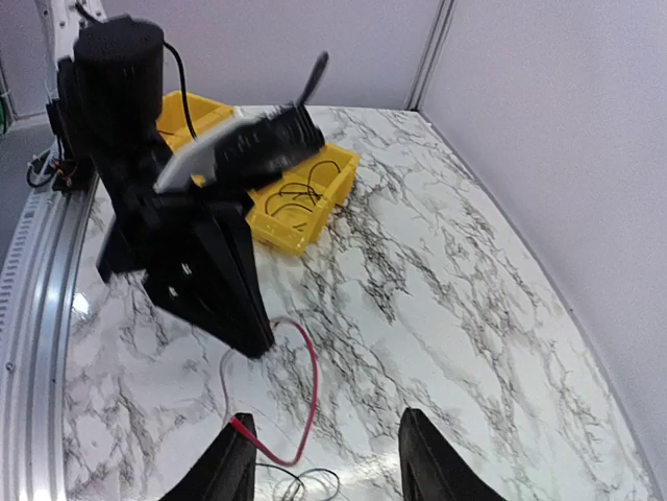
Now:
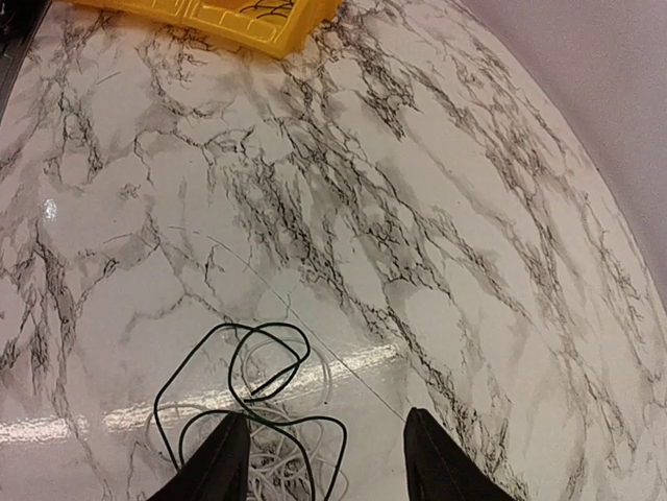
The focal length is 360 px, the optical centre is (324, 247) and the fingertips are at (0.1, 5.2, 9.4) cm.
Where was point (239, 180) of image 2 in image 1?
[270, 362]
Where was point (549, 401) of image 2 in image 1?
out of view
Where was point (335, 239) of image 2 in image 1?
[337, 408]
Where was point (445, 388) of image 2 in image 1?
out of view
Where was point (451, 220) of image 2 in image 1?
[426, 388]
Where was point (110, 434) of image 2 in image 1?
out of view
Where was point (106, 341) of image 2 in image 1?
[179, 472]
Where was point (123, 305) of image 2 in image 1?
[190, 448]
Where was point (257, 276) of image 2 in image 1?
[283, 433]
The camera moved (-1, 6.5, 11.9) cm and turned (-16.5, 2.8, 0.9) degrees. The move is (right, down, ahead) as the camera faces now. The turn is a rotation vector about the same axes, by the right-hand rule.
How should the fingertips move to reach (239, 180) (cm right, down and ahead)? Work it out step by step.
In image 1: (270, 362)
Lens distortion: too large to triangulate
Estimated depth ≈ 26.3 cm
Right of the camera ≈ -6.5 cm
Down from the camera ≈ -5.1 cm
From the fingertips = (right, down, depth) − fingertips = (-6.5, -5.1, 26.3) − (0.1, 5.2, 9.4) = (-6.6, -10.3, 16.9) cm
Between the fingers? no
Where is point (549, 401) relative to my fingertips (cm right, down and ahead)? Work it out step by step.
In image 1: out of view, so can't triangulate
Estimated depth ≈ 23.6 cm
Right of the camera ≈ 18.4 cm
Down from the camera ≈ 12.5 cm
From the fingertips = (right, down, depth) − fingertips = (18.4, 12.5, 23.6) − (0.1, 5.2, 9.4) = (18.3, 7.3, 14.2) cm
Between the fingers? no
